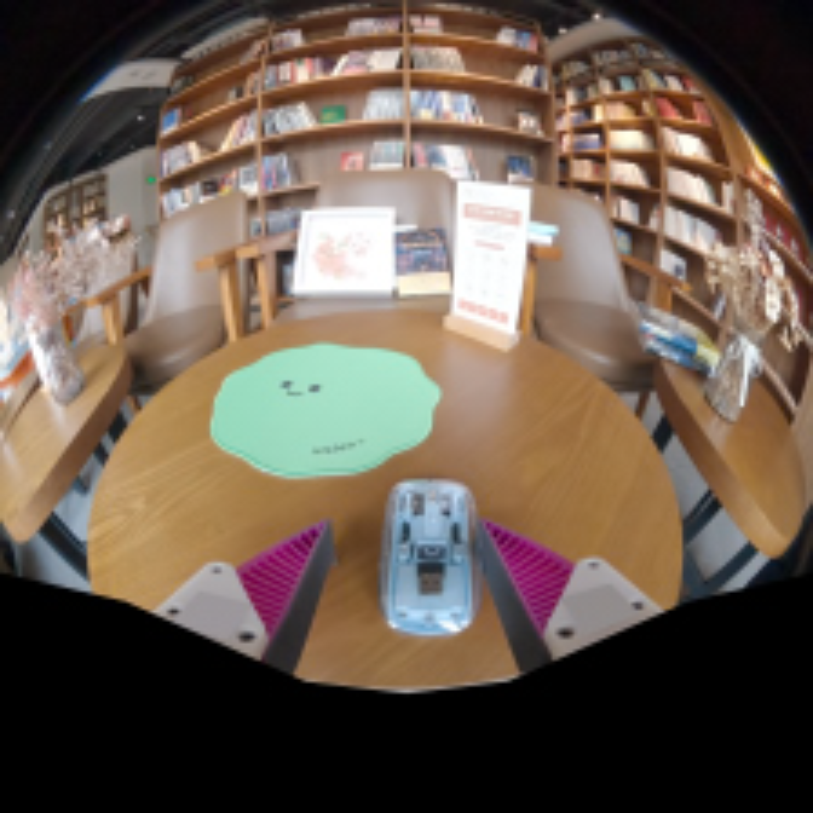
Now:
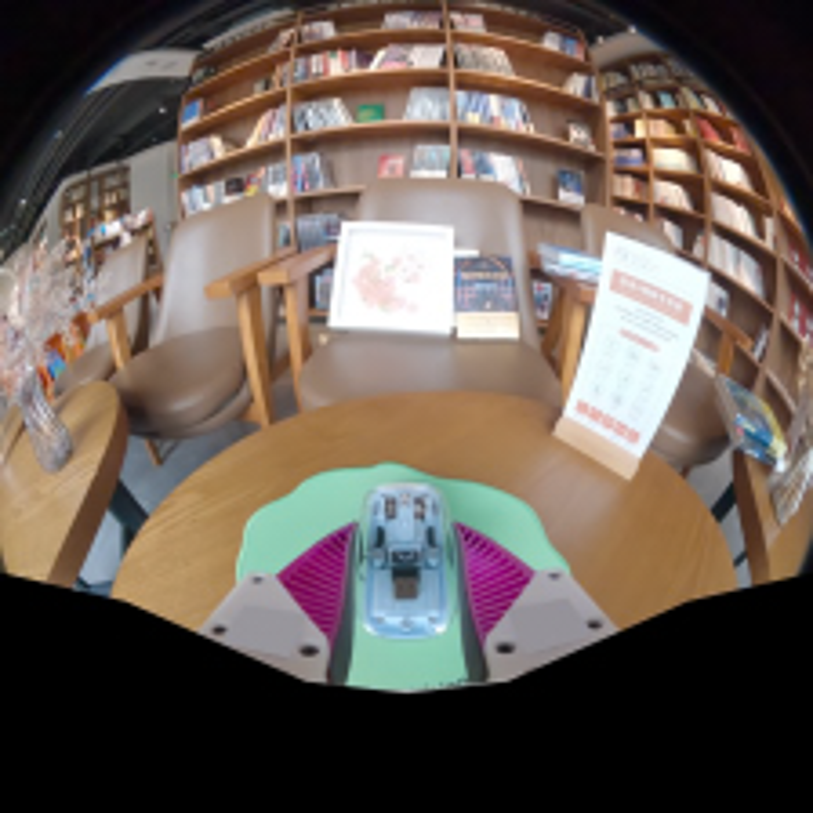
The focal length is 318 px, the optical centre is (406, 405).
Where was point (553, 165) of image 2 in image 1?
[503, 152]
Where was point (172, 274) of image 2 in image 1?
[159, 263]
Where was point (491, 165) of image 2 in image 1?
[442, 155]
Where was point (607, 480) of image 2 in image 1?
[489, 353]
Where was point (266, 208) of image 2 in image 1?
[240, 203]
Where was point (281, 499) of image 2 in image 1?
[249, 367]
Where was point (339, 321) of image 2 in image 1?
[301, 287]
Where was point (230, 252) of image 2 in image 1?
[210, 241]
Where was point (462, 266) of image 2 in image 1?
[402, 239]
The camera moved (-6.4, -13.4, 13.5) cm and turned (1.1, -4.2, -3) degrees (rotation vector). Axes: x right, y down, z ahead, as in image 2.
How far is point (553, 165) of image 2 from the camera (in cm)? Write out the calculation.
In image 1: (503, 152)
Lens distortion: too large to triangulate
Depth: about 135.6 cm
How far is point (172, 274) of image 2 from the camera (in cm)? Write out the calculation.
In image 1: (159, 263)
Lens distortion: too large to triangulate
Depth: about 78.9 cm
